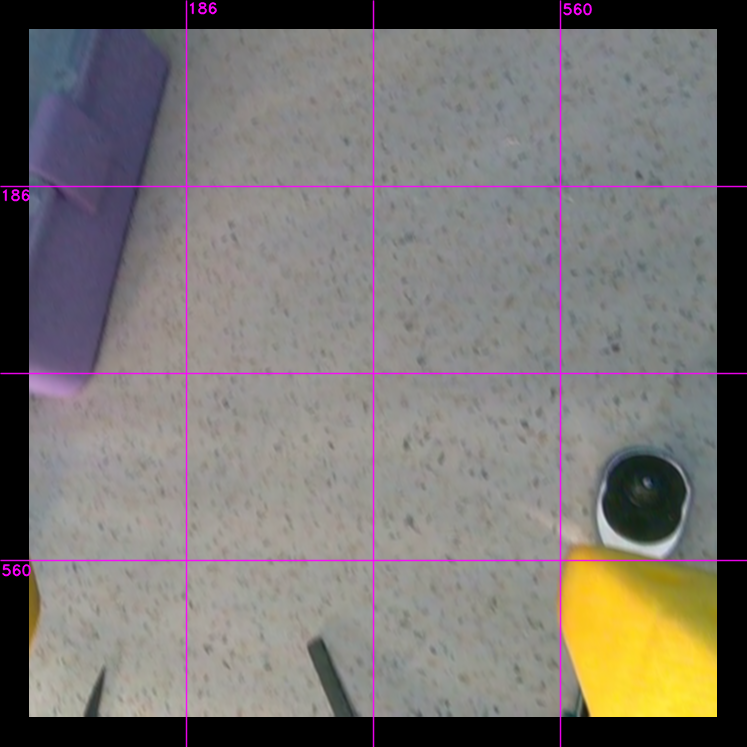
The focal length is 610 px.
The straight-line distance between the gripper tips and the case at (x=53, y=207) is thirty centimetres.
